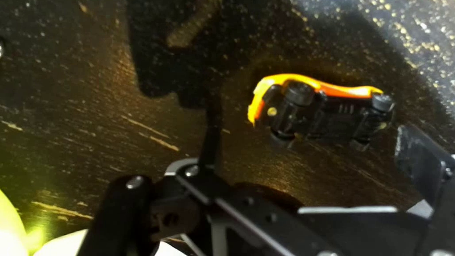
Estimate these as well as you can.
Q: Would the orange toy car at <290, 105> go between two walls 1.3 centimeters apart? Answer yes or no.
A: No.
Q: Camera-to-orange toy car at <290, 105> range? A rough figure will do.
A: Approximately 14 centimeters.
